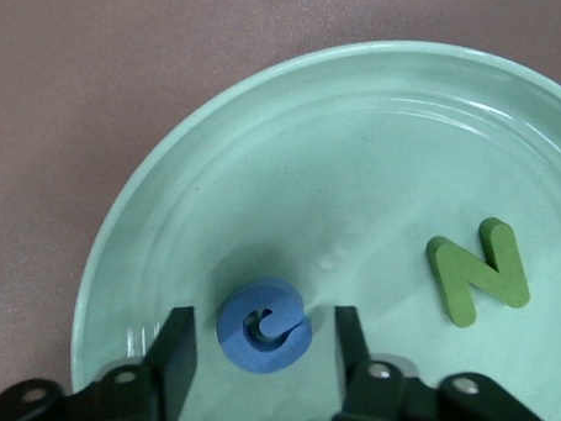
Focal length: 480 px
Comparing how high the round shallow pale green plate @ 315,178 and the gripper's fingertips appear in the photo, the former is higher.
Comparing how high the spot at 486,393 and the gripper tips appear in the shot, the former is lower.
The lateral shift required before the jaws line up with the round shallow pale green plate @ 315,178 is 2 centimetres right.
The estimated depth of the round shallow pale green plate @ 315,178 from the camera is 17 centimetres.
